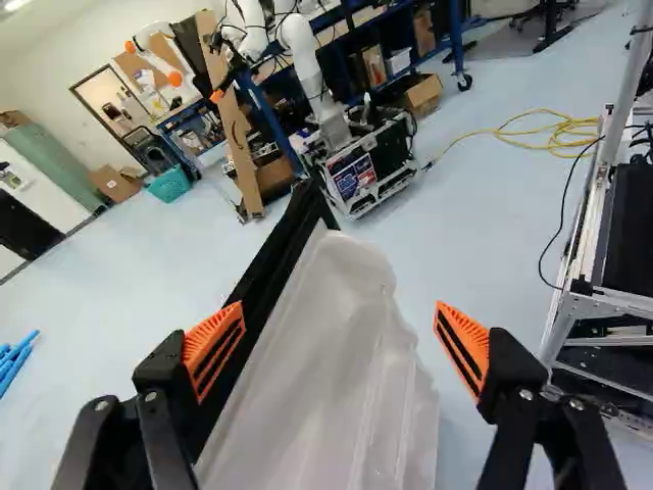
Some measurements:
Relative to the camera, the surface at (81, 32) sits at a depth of 4.24 metres.
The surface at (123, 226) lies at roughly 3.72 metres from the camera.
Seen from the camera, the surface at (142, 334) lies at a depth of 1.61 metres.
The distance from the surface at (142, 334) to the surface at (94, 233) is 4.00 metres.
